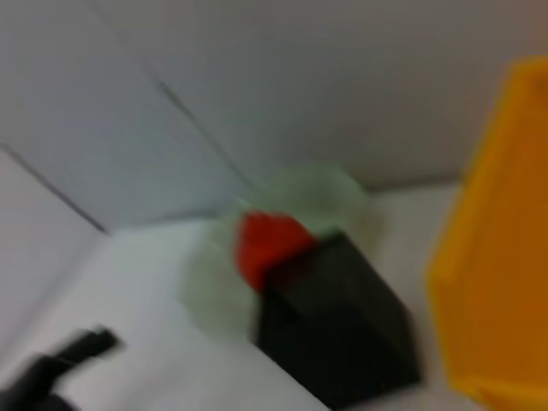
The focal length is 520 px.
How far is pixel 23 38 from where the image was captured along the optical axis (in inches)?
24.71

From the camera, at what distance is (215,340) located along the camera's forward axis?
545 millimetres

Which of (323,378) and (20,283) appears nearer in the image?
(323,378)

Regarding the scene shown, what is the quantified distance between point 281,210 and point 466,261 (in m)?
0.333

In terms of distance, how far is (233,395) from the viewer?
471mm

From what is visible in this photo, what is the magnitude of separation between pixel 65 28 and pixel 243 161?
0.809 feet

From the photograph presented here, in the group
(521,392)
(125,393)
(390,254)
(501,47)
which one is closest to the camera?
(521,392)

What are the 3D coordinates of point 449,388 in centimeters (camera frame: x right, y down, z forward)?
(11.4, 12.3, 35.3)

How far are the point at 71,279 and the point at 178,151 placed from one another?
0.389m

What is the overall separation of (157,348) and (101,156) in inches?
12.39

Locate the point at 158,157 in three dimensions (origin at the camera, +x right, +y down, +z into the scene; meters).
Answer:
(-0.164, -0.068, 0.707)

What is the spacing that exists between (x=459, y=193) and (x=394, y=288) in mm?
113

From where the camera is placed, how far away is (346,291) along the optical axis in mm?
320

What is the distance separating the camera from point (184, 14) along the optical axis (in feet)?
1.618

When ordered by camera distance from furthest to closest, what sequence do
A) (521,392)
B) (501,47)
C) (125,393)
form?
(125,393) → (501,47) → (521,392)

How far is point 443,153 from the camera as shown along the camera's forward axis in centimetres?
48.1

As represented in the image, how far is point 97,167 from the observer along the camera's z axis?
0.796 m

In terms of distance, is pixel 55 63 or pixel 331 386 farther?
pixel 55 63

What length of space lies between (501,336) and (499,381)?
25mm

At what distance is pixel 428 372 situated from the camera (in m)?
0.370

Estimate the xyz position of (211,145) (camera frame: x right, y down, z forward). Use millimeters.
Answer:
(-84, -76, 637)

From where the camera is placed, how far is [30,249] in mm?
873
